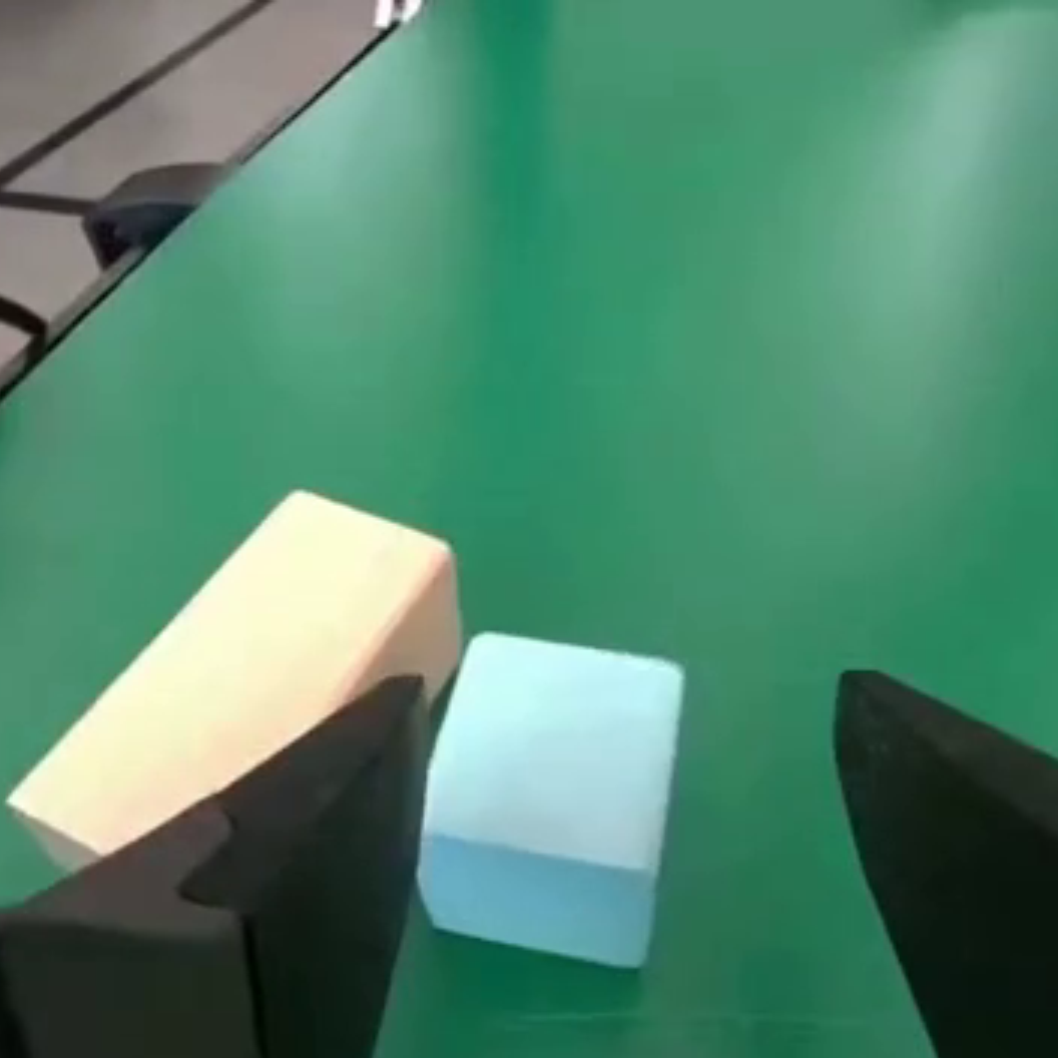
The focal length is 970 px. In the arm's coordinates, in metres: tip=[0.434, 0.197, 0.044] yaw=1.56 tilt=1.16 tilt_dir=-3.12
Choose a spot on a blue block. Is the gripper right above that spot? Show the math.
Blue block: at (551, 764)
Spot straight below the gripper: (628, 769)
Error right in the image ≈ -0.009 m
Error up in the image ≈ 0.000 m
Image right, in the arm's axes = (cos(yaw), sin(yaw)) = (cos(1.56), sin(1.56)) = (0.011, 1.000)
Image up, in the arm's axes = (-sin(yaw), cos(yaw)) = (-1.000, 0.011)
Move = error right × image right + error up × image up = -0.009 × (0.011, 1.000) + 0.000 × (-1.000, 0.011) = (0.000, -0.009) m
New position = tip + move = (0.434, 0.197) + (0.000, -0.009) = (0.434, 0.188) m
Length of the move = √(0.000² + (-0.009)²) = 0.009 m
Lined up (within 0.02 m)? 0.009 < 0.02, so yes
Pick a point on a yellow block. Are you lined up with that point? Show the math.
Yellow block: at (326, 614)
Spot straight below the gripper: (628, 769)
Error right in the image ≈ -0.040 m
Error up in the image ≈ 0.025 m
Image right, in the arm's axes = (cos(yaw), sin(yaw)) = (cos(1.56), sin(1.56)) = (0.011, 1.000)
Image up, in the arm's axes = (-sin(yaw), cos(yaw)) = (-1.000, 0.011)
Move = error right × image right + error up × image up = -0.040 × (0.011, 1.000) + 0.025 × (-1.000, 0.011) = (-0.025, -0.040) m
New position = tip + move = (0.434, 0.197) + (-0.025, -0.040) = (0.409, 0.157) m
Length of the move = √((-0.025)² + (-0.040)²) = 0.047 m
Lined up (within 0.02 m)? 0.047 ≥ 0.02, so no
